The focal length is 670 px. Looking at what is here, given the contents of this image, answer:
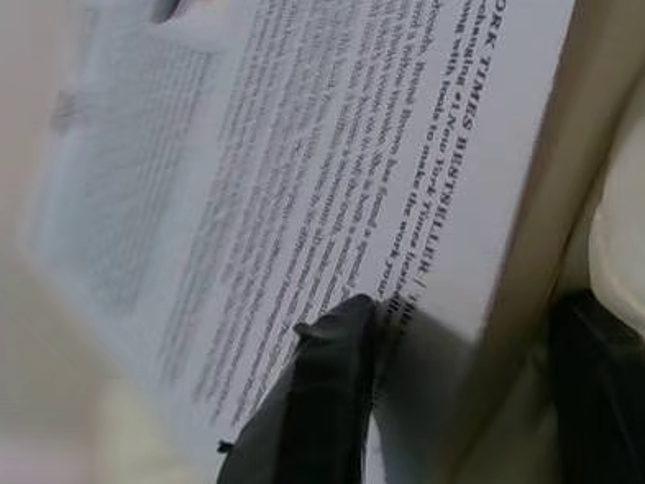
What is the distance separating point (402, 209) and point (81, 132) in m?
0.14

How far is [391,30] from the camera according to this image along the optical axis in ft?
0.39

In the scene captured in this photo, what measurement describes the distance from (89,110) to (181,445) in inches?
4.34

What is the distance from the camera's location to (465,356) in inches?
3.81

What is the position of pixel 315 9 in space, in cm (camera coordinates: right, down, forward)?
(-0.1, -4.7, 13.6)

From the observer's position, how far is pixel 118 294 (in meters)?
0.19

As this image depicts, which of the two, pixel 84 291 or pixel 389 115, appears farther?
pixel 84 291

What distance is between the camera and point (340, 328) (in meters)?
0.10

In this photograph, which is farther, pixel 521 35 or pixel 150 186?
pixel 150 186

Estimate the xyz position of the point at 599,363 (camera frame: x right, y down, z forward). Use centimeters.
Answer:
(3.5, 1.5, 8.1)

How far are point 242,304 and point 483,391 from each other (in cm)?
6.2

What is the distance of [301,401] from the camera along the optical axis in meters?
0.08

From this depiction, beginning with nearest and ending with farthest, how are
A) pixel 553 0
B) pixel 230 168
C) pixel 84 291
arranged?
pixel 553 0 < pixel 230 168 < pixel 84 291

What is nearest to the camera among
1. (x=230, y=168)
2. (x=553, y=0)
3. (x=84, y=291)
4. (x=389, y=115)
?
(x=553, y=0)

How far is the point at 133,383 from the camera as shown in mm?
177

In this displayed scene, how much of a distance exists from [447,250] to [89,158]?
5.59 inches

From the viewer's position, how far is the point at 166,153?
0.17 meters

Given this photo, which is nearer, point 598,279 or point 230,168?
point 598,279

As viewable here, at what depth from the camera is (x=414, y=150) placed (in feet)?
0.36

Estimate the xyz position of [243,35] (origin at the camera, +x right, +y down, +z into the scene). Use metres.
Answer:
(-0.018, -0.047, 0.155)

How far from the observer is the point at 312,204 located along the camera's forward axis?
12.9 cm

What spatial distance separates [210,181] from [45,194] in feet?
0.34

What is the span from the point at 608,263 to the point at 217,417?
90 millimetres
